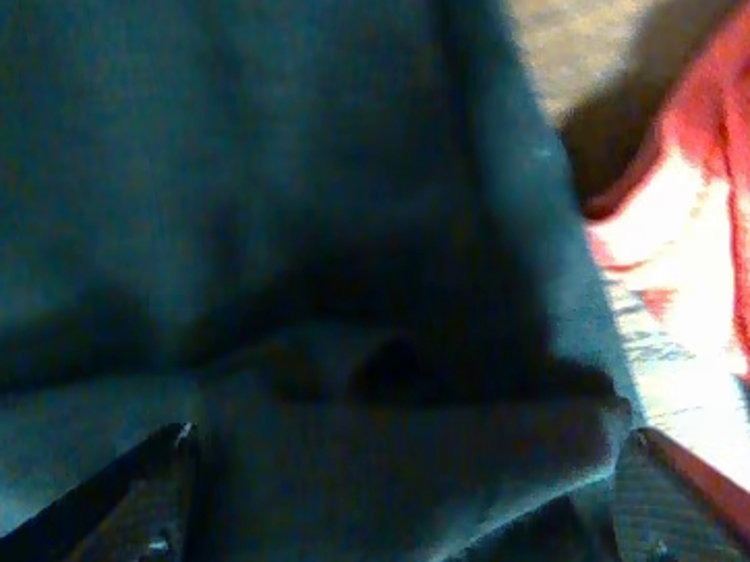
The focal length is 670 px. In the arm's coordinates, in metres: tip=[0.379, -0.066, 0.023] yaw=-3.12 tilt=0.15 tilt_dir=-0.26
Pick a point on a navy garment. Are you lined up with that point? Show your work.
Navy garment: at (158, 175)
Where the gripper would land: (428, 364)
Gap right in the image ≈ -0.047 m
Gap up in the image ≈ 0.031 m
Image right, in the arm's axes = (cos(yaw), sin(yaw)) = (cos(-3.12), sin(-3.12)) = (-1.000, -0.022)
Image up, in the arm's axes = (-sin(yaw), cos(yaw)) = (0.022, -1.000)
Move = gap right × image right + gap up × image up = -0.047 × (-1.000, -0.022) + 0.031 × (0.022, -1.000) = (0.048, -0.030) m
Goal = tip + move = (0.379, -0.066) + (0.048, -0.030) = (0.427, -0.096) m
Length of the move = √(0.048² + (-0.030)²) = 0.057 m
Lined up (within 0.02 m)? 0.057 ≥ 0.02, so no
